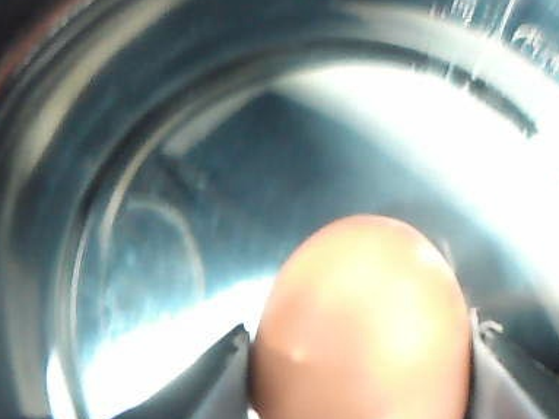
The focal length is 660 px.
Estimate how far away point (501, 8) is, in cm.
14.4
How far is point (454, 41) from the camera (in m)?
0.154
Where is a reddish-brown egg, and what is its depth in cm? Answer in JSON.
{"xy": [358, 368], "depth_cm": 10.6}
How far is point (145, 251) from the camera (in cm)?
17.2
